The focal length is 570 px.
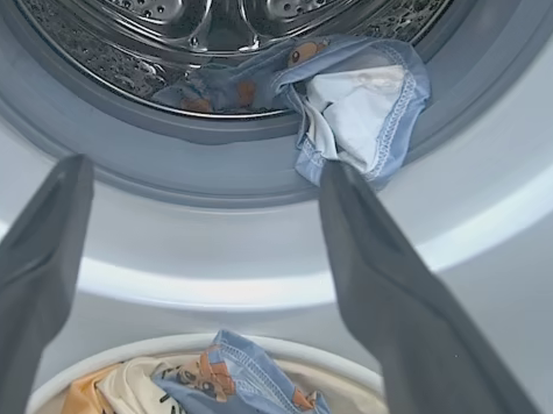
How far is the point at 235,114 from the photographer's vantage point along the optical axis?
402mm

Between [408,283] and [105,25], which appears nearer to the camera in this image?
[408,283]

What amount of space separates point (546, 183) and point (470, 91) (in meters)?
0.089

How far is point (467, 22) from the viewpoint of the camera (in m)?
0.327

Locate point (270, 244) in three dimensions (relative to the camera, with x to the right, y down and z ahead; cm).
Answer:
(-0.5, 2.6, 41.0)

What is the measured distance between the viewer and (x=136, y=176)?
36.6 centimetres

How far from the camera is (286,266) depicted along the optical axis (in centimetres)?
42.4

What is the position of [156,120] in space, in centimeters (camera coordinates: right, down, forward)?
(-8.3, -5.9, 38.9)

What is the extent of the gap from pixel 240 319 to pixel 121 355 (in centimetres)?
8.7

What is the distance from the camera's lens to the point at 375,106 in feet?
1.136

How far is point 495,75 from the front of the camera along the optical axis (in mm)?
318

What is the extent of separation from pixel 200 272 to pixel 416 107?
0.624 feet

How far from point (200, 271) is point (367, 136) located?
159 mm

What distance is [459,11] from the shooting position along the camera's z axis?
333 mm

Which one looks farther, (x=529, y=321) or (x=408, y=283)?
(x=529, y=321)

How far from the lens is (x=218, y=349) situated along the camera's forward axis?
0.397 m

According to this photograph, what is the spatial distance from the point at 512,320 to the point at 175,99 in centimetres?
29.5

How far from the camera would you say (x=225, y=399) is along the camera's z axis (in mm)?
402

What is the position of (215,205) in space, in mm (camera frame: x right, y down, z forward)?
(-40, -1, 380)

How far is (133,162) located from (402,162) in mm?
169

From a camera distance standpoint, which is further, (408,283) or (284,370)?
(284,370)
